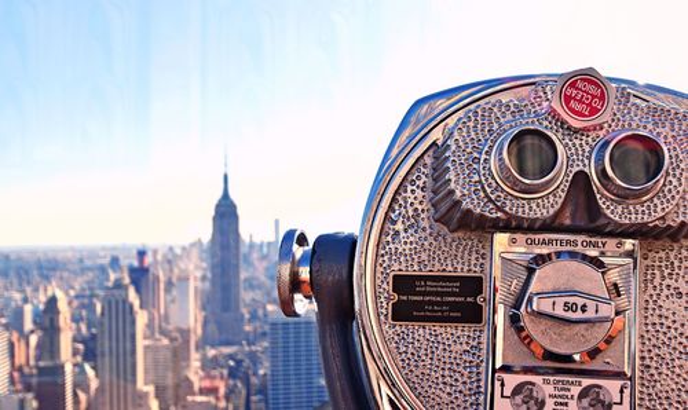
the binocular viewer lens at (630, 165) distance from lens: 31.2 in
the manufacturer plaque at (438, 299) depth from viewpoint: 31.6 in
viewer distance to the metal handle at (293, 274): 33.9 in
